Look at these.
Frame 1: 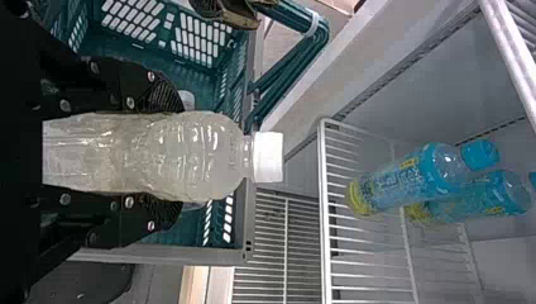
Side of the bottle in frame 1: right.
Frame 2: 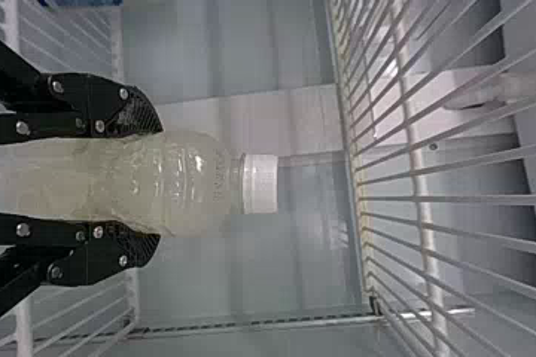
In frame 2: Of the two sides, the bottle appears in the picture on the left.
